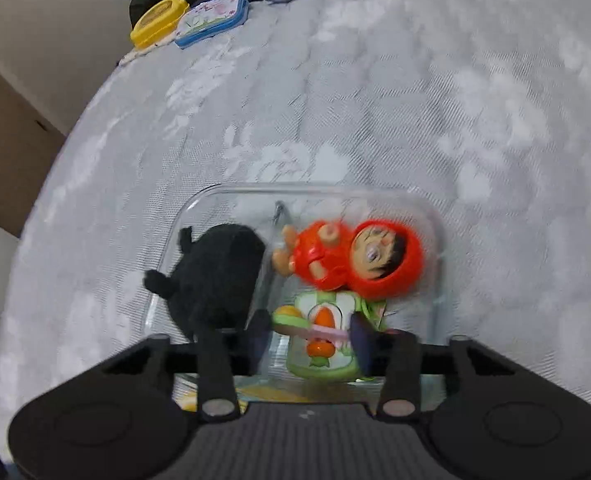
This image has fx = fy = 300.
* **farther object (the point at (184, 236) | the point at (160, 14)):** point at (160, 14)
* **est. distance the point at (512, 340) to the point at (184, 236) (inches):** 9.4
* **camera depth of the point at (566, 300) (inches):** 6.1
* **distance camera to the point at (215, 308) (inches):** 6.7
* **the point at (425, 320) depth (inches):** 7.4
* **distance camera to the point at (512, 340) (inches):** 6.4
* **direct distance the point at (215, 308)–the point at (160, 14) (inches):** 29.3
